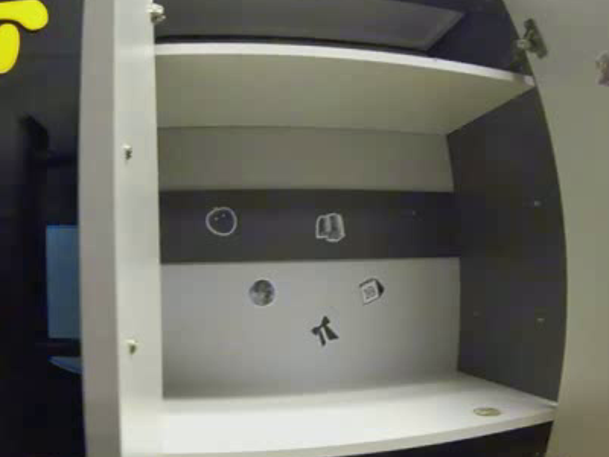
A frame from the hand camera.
### Depth to the spot at 87,276, please. Answer in cm. Roughly is fine.
17

### From where the camera is, is the spot at 245,105 the more distant one compared to the cabinet at 328,177? Reply YES or NO.
NO

### The spot at 270,434 and the spot at 526,258: which of them is farther from the lens?
spot at 526,258

### What's the z-distance of the spot at 445,383 from the camera in cm? Roughly is fine.
71

### does the camera sit more than 100 centimetres from the spot at 72,380
Reply YES or NO.
NO

